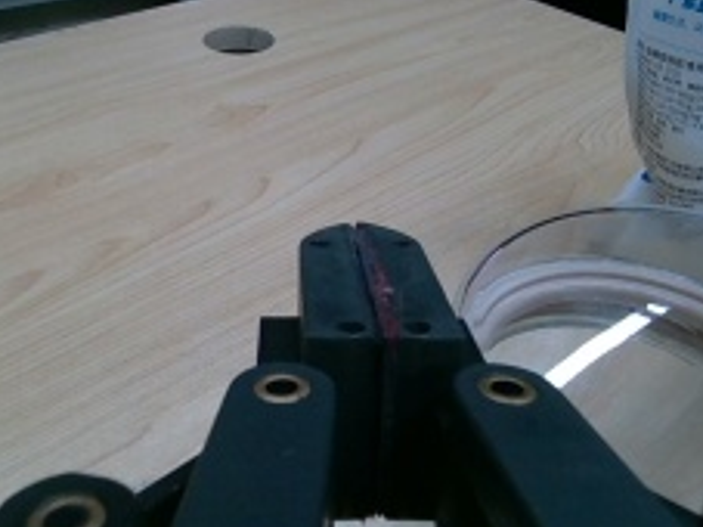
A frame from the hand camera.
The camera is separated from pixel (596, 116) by 16.2 inches.
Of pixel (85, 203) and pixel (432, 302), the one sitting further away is pixel (85, 203).
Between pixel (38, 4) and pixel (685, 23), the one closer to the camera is pixel (685, 23).
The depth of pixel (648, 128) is 9.6 inches.
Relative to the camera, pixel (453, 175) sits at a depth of 13.6 inches.
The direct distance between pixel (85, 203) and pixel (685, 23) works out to 9.7 inches.
